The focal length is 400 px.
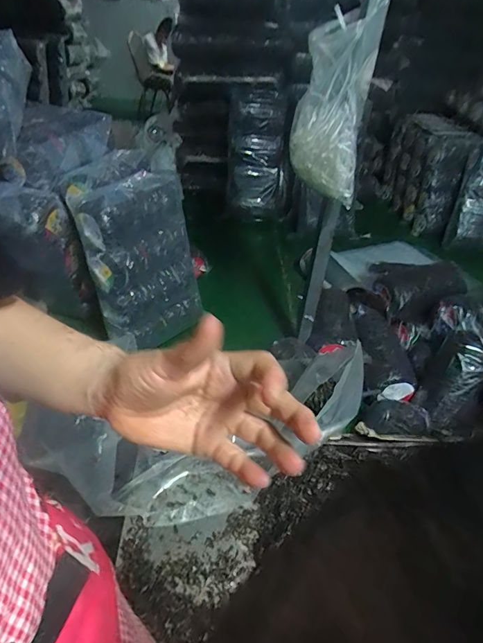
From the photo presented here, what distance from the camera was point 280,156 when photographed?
8.280 feet

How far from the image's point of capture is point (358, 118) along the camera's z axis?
3.726 feet

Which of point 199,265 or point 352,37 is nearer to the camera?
point 352,37

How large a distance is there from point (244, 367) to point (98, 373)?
118 mm

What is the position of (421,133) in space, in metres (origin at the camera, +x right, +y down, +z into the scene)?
(1.039, -1.084, 2.311)

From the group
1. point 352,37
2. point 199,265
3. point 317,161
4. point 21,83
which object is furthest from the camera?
point 199,265

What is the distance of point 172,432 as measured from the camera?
29.4 centimetres

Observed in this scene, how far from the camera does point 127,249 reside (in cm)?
153.4

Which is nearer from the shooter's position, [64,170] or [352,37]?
[352,37]

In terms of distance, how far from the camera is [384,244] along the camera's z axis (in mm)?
2553

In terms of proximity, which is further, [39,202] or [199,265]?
[199,265]

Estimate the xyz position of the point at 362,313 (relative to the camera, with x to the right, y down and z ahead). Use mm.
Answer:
(591, -38, 1949)

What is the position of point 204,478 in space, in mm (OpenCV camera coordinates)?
(-75, 321, 814)

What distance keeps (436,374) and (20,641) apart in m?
1.616

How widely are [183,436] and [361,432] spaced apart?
687 millimetres

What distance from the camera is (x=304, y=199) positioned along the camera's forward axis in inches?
93.35

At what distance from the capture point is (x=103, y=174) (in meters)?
1.583

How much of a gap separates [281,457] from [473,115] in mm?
2572

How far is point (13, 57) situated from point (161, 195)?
647mm

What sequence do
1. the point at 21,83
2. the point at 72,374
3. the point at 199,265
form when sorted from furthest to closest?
the point at 199,265 > the point at 21,83 > the point at 72,374

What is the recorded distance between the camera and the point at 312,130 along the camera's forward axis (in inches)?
47.85

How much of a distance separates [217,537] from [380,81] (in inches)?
100.61

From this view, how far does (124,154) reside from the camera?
5.719ft
